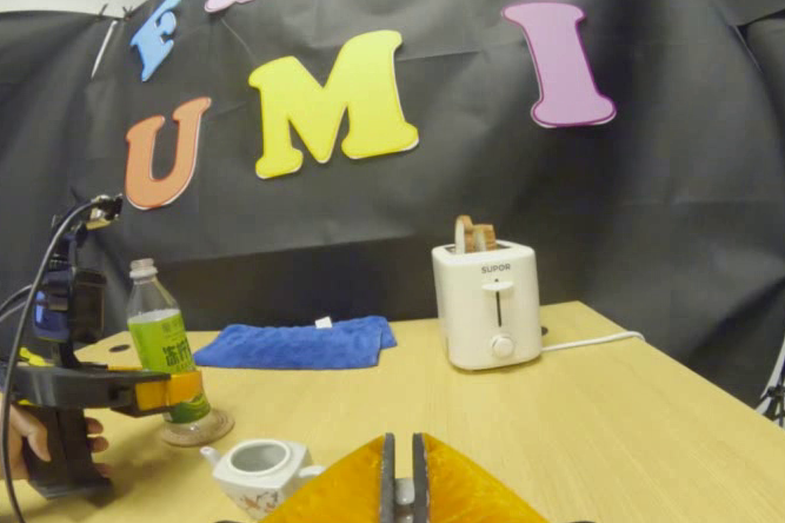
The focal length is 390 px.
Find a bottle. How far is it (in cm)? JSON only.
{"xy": [199, 424], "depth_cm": 34.4}
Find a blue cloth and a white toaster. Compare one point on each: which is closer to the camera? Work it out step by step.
Blue cloth: pixel (278, 348), depth ≈ 62.4 cm
White toaster: pixel (486, 280), depth ≈ 45.6 cm
Compare the depths: 45.6 < 62.4
Closer to the camera: white toaster
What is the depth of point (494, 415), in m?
0.36
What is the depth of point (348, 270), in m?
0.76
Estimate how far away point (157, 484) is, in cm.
25.5
